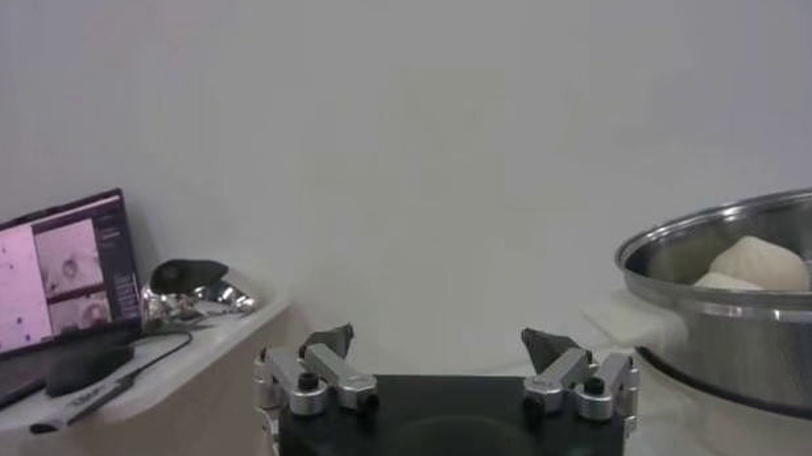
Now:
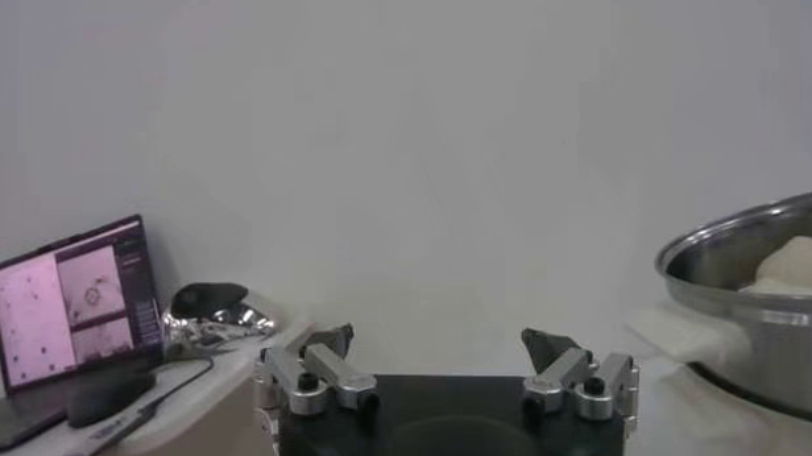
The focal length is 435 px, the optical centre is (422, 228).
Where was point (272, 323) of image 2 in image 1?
[251, 301]
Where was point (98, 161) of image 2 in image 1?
[78, 133]
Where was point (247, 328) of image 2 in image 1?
[226, 306]
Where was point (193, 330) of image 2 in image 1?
[172, 305]
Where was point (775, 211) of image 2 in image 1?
[729, 212]
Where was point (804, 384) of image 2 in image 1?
[730, 368]
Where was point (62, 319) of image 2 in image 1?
[39, 290]
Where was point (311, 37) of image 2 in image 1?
[298, 19]
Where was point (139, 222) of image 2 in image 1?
[119, 196]
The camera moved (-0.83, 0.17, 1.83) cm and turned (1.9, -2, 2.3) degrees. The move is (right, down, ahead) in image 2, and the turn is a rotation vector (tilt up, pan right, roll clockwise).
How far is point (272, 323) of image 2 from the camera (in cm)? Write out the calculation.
Match in image 1: (251, 301)
Lens distortion: small
Without the rotation = (251, 301) rotated by (-1.9, 2, -2.3) degrees = (271, 321)
Disparity in y = 321 − 323 = -2 px, too small to triangulate
Depth by eye ≈ 64.9 cm
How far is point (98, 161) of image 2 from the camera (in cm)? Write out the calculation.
Match in image 1: (78, 133)
Lens distortion: small
Without the rotation = (78, 133) rotated by (-1.9, 2, -2.3) degrees = (101, 163)
Disparity in x = 101 − 98 = 3 px, too small to triangulate
Depth by eye ≈ 71.4 cm
